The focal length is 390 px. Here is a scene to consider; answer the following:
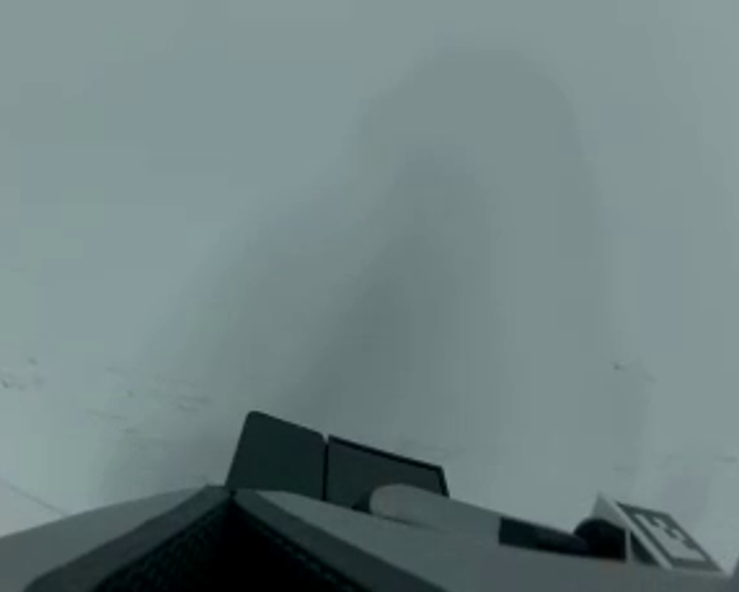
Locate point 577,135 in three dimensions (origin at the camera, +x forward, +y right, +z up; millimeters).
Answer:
(426, 237, 172)

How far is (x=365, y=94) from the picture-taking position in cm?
36.8

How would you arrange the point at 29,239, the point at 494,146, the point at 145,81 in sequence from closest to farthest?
1. the point at 29,239
2. the point at 145,81
3. the point at 494,146

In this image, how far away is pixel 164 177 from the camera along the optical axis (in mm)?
319

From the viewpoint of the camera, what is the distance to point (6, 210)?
0.909ft

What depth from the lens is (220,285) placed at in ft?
1.081

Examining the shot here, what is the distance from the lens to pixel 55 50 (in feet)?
0.957

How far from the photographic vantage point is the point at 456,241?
15.06 inches

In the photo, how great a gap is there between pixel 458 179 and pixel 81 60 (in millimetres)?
410

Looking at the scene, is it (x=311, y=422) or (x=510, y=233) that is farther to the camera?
(x=510, y=233)

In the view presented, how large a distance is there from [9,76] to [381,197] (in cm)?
43.6

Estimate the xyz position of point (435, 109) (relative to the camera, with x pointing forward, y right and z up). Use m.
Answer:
(0.384, 0.072, 0.182)

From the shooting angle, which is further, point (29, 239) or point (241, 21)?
point (241, 21)

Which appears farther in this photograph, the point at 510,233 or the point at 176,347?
the point at 510,233

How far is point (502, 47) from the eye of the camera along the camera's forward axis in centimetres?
41.0

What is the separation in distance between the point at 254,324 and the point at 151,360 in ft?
0.339

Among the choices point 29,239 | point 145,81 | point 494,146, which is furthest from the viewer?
point 494,146

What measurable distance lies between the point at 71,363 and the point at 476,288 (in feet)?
1.304

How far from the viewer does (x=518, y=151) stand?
0.405m

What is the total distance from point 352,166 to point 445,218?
0.326ft

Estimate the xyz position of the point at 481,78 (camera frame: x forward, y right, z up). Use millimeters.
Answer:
(400, 128, 224)

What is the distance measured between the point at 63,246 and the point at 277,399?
25.8 cm

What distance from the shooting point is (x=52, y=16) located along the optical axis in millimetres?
290
